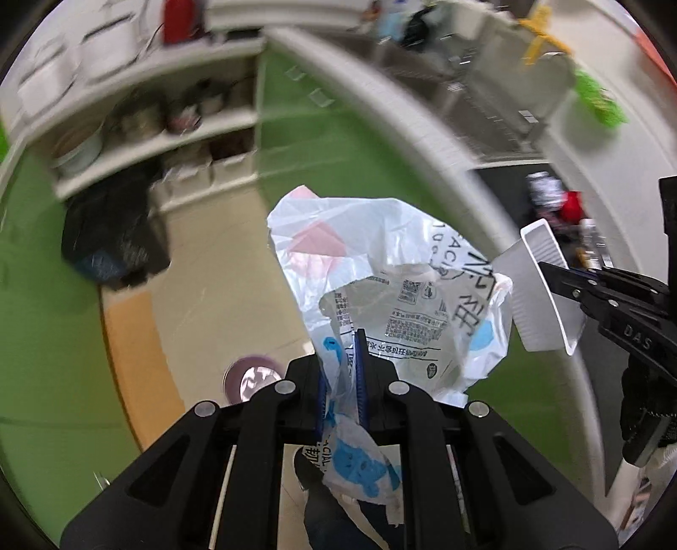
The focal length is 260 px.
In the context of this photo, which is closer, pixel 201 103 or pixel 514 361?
pixel 514 361

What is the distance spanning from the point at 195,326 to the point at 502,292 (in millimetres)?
1038

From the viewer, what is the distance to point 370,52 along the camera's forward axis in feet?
2.290

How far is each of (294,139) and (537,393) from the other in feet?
2.595

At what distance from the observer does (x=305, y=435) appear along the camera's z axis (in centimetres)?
6.5

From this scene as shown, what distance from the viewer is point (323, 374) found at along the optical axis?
89mm

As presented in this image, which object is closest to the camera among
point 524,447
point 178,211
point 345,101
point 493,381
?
point 524,447

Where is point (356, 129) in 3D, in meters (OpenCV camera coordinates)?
(0.033, -0.254, 0.408)

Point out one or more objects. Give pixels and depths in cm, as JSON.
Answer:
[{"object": "floor", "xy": [203, 305], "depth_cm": 94.5}]

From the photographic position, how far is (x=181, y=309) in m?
0.915

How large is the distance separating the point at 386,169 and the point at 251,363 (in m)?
0.746

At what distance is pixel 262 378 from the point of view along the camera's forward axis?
81.9 centimetres

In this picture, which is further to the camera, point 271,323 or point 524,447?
point 271,323

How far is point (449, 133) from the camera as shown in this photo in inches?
13.56

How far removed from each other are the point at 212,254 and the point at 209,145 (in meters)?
0.542

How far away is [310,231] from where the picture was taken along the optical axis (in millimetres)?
106

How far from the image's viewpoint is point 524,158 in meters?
0.403

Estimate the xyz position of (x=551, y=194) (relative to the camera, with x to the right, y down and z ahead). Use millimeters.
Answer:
(330, -123, 288)
